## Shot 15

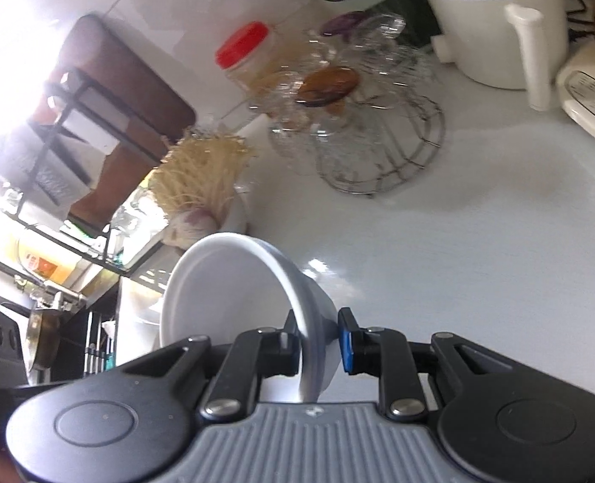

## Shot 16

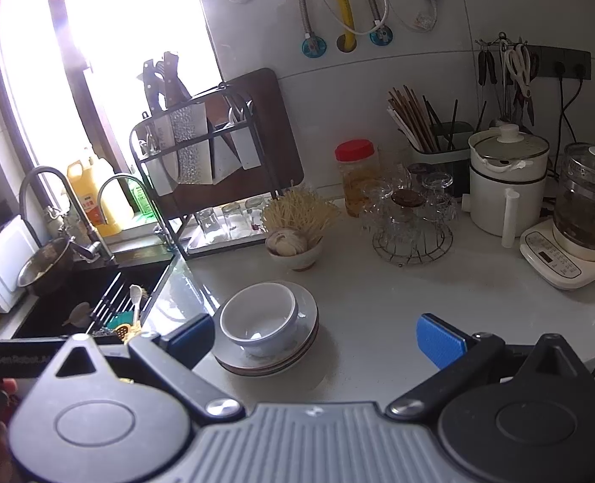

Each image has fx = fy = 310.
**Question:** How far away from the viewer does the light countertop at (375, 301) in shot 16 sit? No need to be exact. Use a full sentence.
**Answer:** The light countertop at (375, 301) in shot 16 has a depth from the camera of 21 inches.

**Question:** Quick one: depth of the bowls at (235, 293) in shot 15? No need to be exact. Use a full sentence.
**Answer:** The camera's distance to the bowls at (235, 293) in shot 15 comes out to 7 inches.

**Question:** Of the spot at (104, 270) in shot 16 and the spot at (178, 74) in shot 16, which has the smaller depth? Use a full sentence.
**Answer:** Weighing the spot at (104, 270) in shot 16 against the spot at (178, 74) in shot 16 for camera distance, the nearer is the spot at (178, 74) in shot 16.

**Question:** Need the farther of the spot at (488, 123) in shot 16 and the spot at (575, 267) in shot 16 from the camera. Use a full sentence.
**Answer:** Out of the spot at (488, 123) in shot 16 and the spot at (575, 267) in shot 16, the one further from the camera is the spot at (488, 123) in shot 16.

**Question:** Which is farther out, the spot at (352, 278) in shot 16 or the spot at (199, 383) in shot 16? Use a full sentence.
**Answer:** Of the spot at (352, 278) in shot 16 and the spot at (199, 383) in shot 16, the camera is farther from the spot at (352, 278) in shot 16.

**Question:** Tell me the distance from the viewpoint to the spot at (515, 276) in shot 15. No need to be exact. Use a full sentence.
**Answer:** The camera sees the spot at (515, 276) in shot 15 at a depth of 8 inches.

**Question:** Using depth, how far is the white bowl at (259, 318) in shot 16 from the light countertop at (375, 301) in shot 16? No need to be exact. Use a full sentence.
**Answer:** distance from the white bowl at (259, 318) in shot 16 to the light countertop at (375, 301) in shot 16 is roughly 8 inches

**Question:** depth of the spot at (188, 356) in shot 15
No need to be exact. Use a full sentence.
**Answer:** The camera is separated from the spot at (188, 356) in shot 15 by 3 inches.

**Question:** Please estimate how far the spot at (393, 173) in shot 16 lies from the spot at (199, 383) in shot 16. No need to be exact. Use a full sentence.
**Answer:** As the crow flies, the spot at (393, 173) in shot 16 to the spot at (199, 383) in shot 16 is 24 inches.

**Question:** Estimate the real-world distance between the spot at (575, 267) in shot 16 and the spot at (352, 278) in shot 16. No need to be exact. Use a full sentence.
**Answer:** The vector from the spot at (575, 267) in shot 16 to the spot at (352, 278) in shot 16 has a length of 17 inches.

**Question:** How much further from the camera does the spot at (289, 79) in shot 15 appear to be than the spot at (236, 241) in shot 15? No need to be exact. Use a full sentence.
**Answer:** Behind the spot at (236, 241) in shot 15, at a greater camera distance, sits the spot at (289, 79) in shot 15, by 5 inches.

